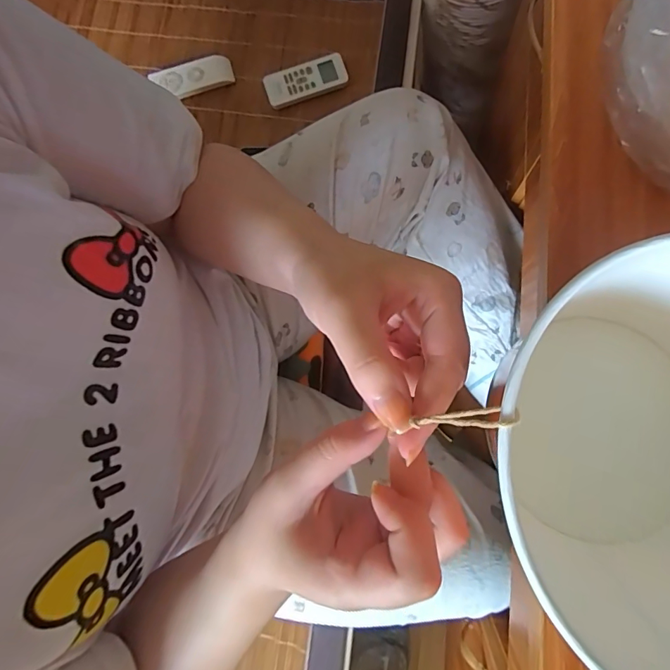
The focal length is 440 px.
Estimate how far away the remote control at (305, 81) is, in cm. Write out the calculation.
Edges: (266, 94), (346, 68)
Physical size parallel to the image plane: about 13.4 cm
Size in pixels = sqrt((346 - 266)^2 + (94 - 68)^2) = 84 px
Depth = focal length * physical size / size in pixels = 440 * 13.4 / 84 = 70.2 cm
